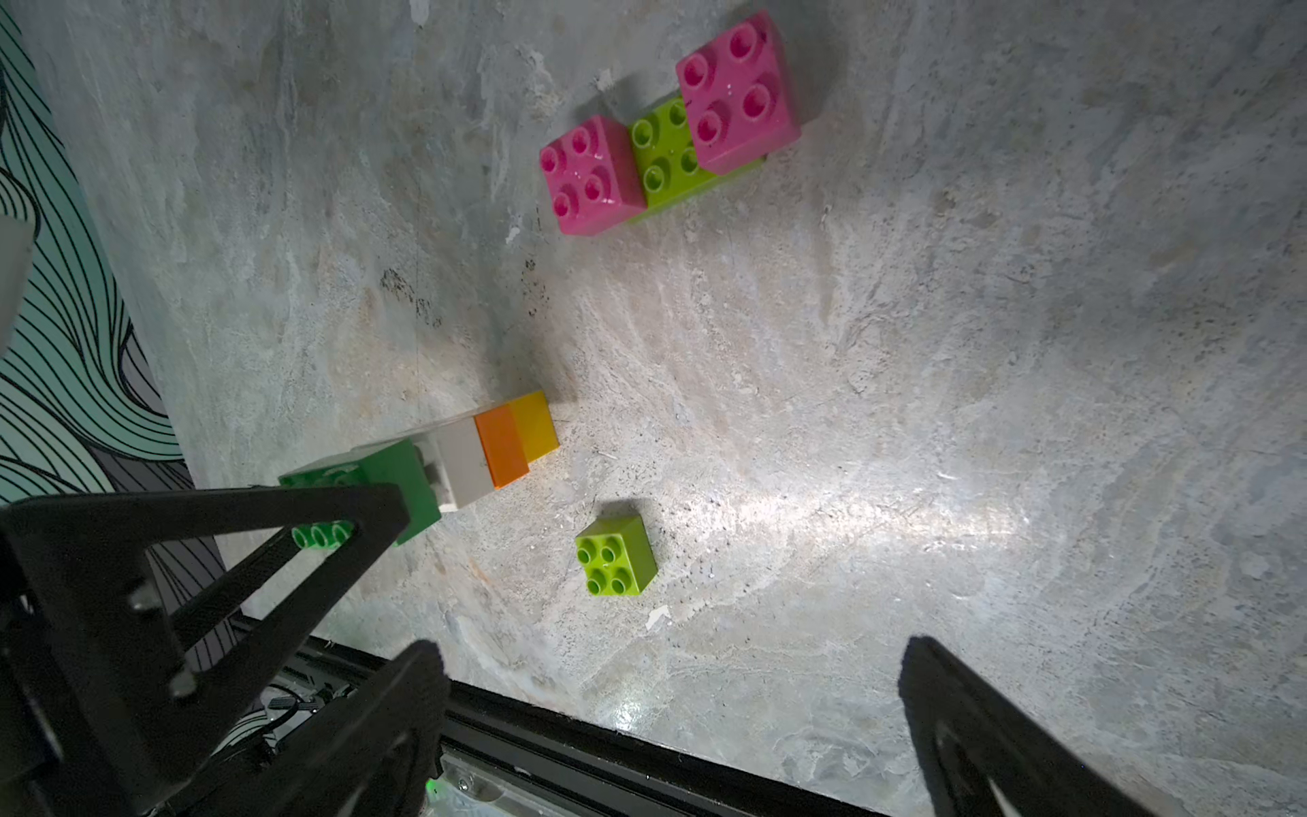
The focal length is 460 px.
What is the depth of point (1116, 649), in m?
0.159
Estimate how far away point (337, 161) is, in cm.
28.6
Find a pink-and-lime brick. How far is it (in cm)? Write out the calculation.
Pixel: (591, 173)
Edge pixels: (549, 188), (635, 164)
Size in the image = √((635 − 549)² + (188 − 164)²) = 89 px
Actual size ≈ 3.6 cm
Depth = focal length × actual size ÷ size in the image = 460 × 3.6 ÷ 89 = 18.6 cm
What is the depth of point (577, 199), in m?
0.181
